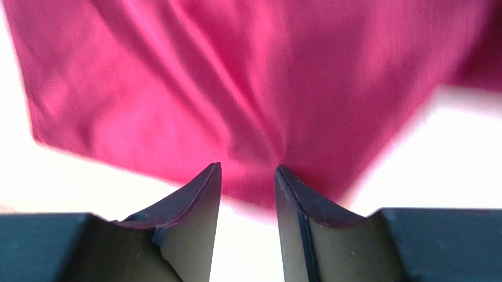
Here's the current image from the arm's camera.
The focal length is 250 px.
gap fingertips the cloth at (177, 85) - 0.06 meters
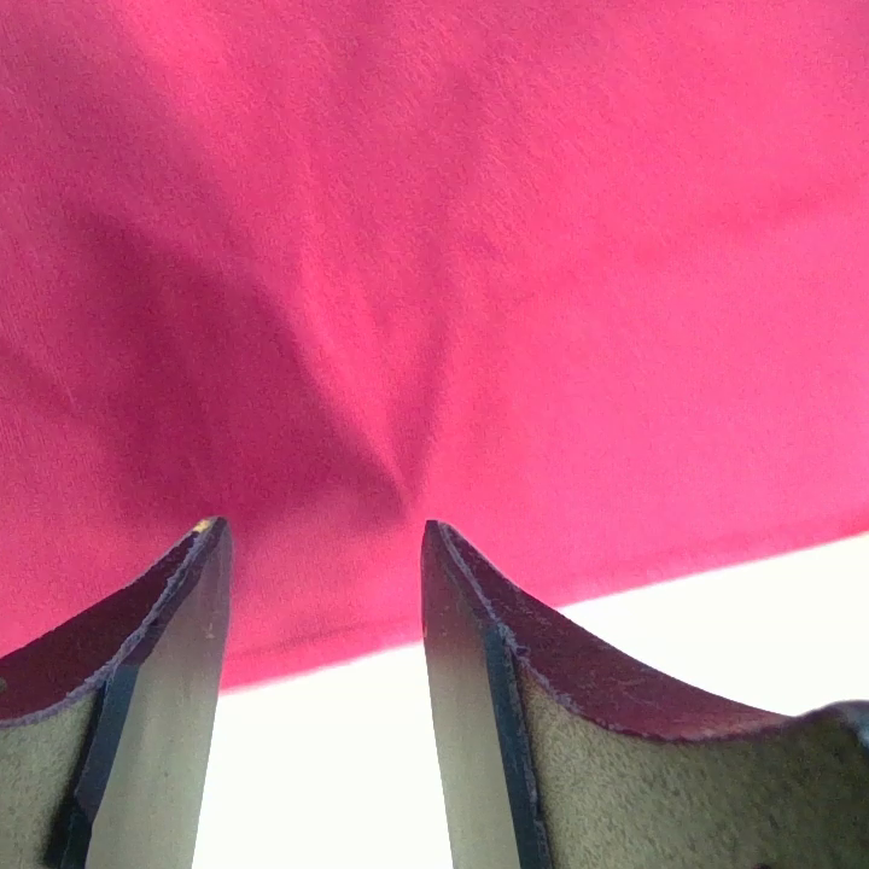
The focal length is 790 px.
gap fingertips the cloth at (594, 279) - 0.08 meters
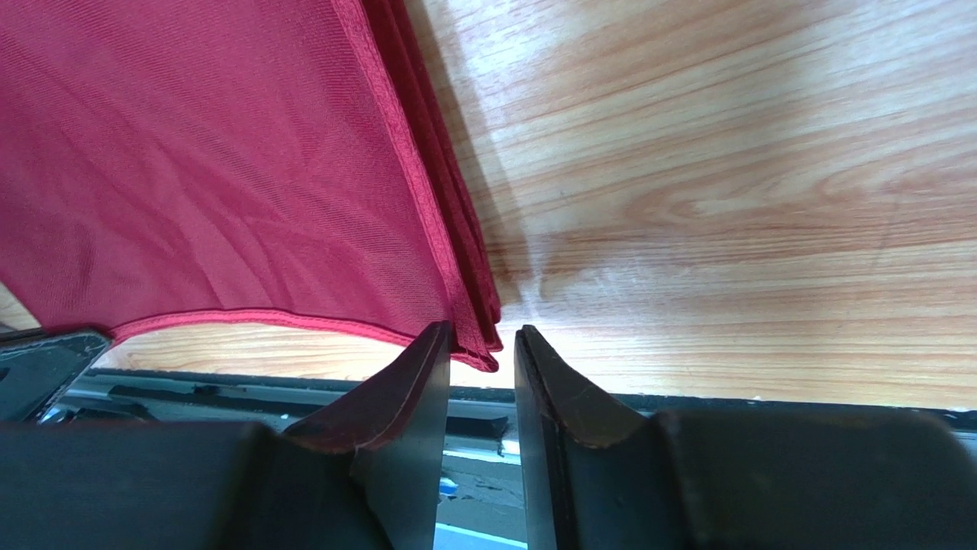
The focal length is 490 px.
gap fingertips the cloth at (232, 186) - 0.09 meters
